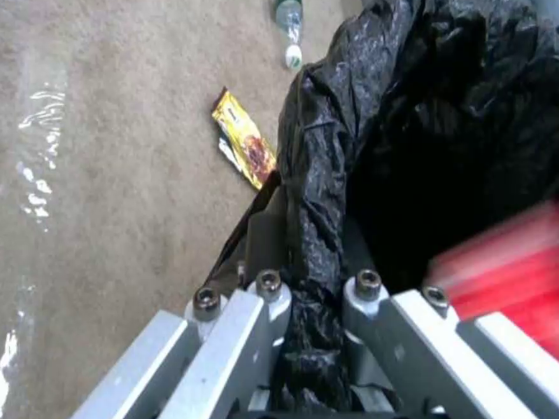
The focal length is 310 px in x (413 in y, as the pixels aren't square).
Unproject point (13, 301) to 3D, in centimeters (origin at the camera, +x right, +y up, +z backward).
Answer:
(-24.4, -6.3, -27.5)

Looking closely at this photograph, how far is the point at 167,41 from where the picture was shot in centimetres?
47.1

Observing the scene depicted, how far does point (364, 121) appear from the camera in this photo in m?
0.121

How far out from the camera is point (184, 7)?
514 mm

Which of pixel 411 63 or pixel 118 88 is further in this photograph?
pixel 118 88

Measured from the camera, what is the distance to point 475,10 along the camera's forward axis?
0.148 m

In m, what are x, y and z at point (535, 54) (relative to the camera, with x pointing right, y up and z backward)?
(0.128, 0.058, -0.158)

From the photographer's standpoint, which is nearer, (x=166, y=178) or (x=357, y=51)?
(x=357, y=51)

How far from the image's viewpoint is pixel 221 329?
7.4 cm

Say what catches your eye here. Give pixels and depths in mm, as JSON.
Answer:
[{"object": "gold foil wrapper", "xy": [244, 140], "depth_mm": 489}]

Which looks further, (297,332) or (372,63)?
(372,63)

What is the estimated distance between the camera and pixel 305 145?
0.106 metres

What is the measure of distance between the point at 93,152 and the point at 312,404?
1.194 ft

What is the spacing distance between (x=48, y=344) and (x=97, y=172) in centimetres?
14.5

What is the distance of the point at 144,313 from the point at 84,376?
0.070m

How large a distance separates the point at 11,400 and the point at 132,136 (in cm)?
24.0

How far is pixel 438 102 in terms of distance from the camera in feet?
0.591

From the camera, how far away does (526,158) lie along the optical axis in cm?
18.7
